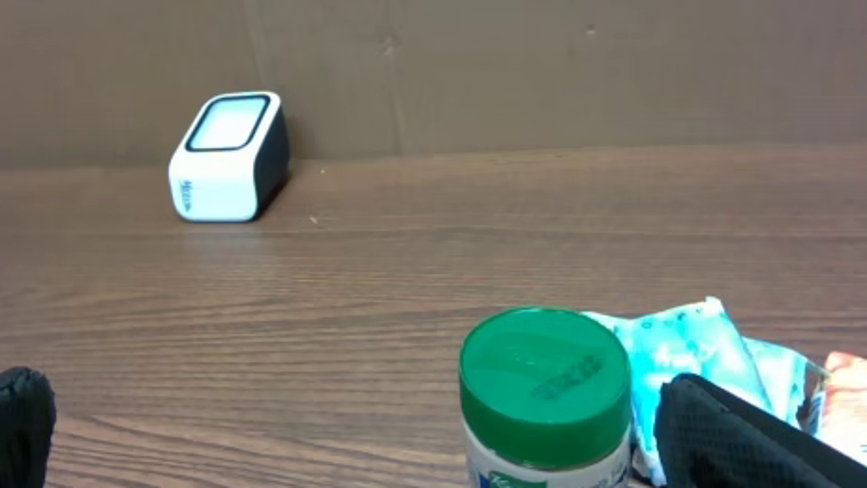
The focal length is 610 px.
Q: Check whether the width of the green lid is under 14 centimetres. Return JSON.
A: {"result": true}
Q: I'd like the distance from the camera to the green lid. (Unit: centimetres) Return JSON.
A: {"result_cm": 23.0}
